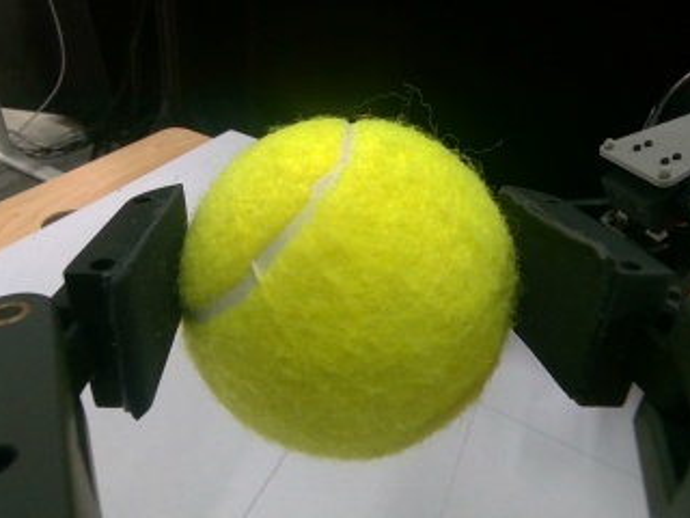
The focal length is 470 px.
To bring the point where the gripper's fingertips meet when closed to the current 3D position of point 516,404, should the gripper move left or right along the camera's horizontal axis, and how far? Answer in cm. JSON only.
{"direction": "right", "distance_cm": 12.2}

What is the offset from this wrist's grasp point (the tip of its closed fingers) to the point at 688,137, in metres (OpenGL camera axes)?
(0.210, 0.069, -0.189)

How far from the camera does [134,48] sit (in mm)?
1504

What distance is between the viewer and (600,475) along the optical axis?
11.81 inches

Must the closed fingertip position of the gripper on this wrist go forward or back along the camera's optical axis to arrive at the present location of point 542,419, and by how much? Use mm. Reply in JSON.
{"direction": "forward", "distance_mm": 220}

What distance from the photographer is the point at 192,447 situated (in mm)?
268

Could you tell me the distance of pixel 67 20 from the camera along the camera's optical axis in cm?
154.3

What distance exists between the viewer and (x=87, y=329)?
75 millimetres

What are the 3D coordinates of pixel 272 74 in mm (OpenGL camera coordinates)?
(-219, 556, -1395)

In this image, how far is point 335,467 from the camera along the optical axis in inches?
10.82

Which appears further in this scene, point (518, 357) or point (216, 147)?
point (216, 147)

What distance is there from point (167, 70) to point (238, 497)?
4.867 ft

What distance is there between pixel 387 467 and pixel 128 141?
1894 millimetres

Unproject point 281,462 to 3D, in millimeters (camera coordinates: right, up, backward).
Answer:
(-37, -119, -271)

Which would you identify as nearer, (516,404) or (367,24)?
(516,404)

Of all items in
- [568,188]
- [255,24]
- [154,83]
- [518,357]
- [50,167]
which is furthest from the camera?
[50,167]

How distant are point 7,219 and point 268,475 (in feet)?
1.250

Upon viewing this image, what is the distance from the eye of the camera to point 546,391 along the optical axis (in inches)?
13.70

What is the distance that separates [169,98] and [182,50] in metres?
0.156

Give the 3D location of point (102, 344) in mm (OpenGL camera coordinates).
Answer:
(-41, -14, -76)

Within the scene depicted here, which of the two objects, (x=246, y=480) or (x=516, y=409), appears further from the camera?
(x=516, y=409)

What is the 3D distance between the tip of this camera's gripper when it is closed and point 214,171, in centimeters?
46.1

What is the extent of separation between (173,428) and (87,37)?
1745 millimetres

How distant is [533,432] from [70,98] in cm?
199.7

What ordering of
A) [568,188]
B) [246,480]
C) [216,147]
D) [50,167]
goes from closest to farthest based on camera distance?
[246,480], [216,147], [568,188], [50,167]

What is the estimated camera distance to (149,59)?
151.2 cm

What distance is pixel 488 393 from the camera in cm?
33.8
